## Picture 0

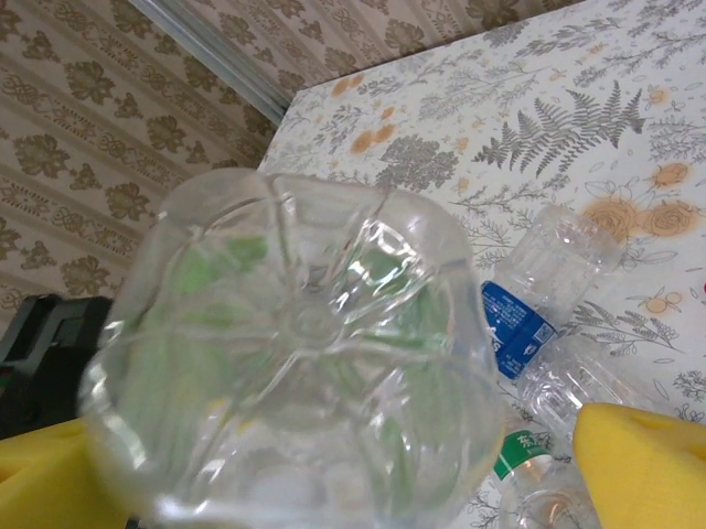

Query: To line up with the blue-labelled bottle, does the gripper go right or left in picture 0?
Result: right
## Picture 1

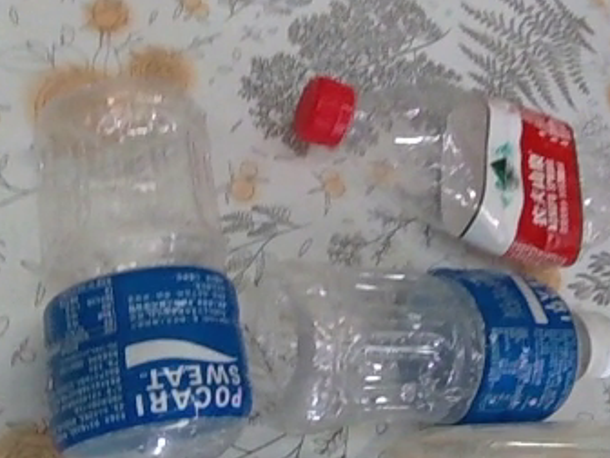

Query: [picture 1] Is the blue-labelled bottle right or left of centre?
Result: left
